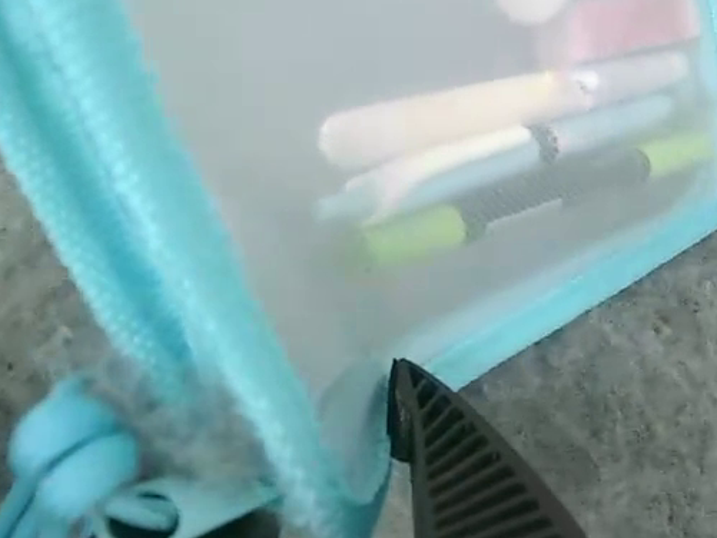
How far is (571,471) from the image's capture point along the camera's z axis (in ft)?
0.648

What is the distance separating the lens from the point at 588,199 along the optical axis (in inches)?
7.61

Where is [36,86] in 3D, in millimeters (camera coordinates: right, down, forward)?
(-44, -25, 93)

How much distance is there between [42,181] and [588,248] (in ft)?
0.493

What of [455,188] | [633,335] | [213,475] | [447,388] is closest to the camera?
[213,475]

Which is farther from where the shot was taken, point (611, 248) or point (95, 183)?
point (611, 248)

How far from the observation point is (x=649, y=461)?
7.84 inches

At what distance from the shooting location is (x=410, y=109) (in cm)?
17.1

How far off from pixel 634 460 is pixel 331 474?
13.3 cm

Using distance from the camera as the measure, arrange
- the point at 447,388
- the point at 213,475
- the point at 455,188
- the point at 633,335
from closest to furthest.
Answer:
1. the point at 213,475
2. the point at 447,388
3. the point at 455,188
4. the point at 633,335

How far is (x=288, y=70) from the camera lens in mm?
151

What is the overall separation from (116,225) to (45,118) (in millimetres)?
17

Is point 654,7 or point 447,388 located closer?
point 447,388

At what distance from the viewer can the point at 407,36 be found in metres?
0.170

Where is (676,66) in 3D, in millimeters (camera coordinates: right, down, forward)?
(104, -66, 209)

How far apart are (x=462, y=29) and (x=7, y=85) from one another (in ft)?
0.406

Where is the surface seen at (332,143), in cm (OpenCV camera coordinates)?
(-0.6, -3.1, 15.9)

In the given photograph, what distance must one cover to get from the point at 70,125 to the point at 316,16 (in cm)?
7.8

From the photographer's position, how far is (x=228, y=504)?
0.091m

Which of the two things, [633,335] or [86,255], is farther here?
[633,335]

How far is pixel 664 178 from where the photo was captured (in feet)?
0.661

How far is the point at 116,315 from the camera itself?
97 millimetres
